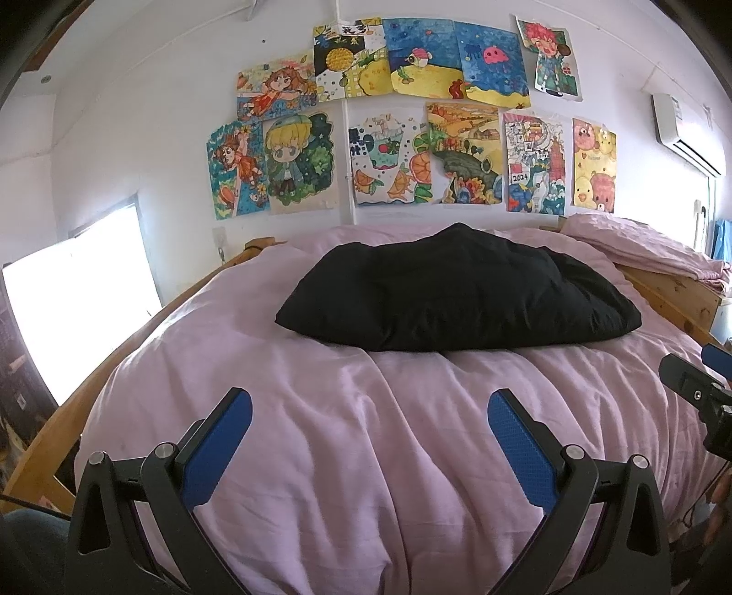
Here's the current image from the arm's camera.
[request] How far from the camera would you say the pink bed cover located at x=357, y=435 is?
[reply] 21.8 cm
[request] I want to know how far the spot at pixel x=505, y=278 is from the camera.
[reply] 33.6 cm
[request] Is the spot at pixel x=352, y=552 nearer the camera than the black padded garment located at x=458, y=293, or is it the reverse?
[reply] The spot at pixel x=352, y=552
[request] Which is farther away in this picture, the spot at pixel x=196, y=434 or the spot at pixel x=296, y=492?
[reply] The spot at pixel x=296, y=492
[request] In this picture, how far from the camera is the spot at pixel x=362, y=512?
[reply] 17.2 cm
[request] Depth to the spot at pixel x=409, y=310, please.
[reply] 33.7 cm
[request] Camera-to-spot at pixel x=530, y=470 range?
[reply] 6.8 cm
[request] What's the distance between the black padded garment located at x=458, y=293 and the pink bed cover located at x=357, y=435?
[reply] 20.5 cm
